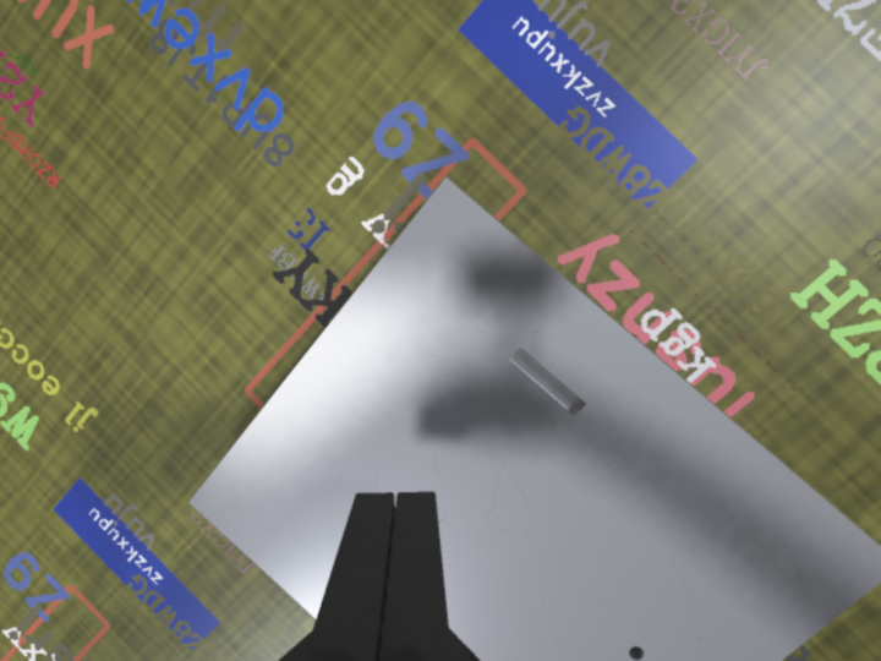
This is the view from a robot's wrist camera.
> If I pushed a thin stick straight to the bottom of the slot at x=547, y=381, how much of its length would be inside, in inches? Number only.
0.2
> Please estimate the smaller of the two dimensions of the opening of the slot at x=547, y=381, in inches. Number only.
0.2
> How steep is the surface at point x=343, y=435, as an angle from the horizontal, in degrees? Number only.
0
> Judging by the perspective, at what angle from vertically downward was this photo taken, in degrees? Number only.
11
